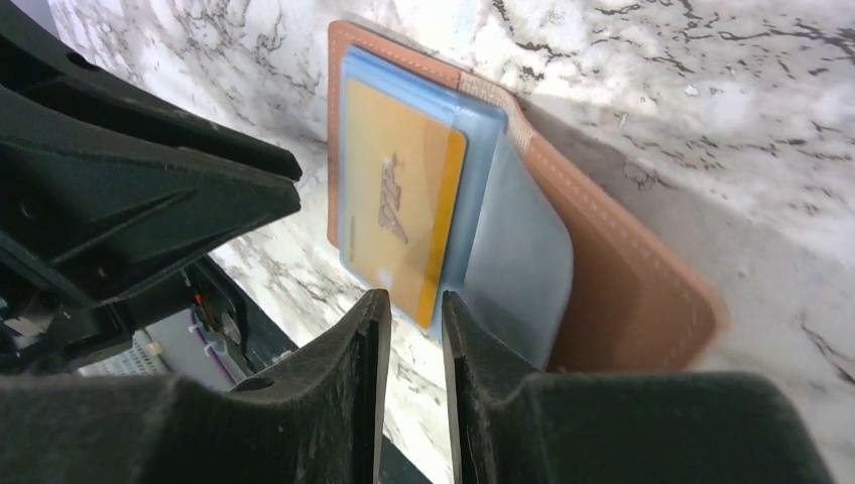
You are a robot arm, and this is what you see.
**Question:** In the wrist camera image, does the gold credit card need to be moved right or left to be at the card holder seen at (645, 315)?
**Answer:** right

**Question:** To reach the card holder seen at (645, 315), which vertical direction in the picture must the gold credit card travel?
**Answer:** down

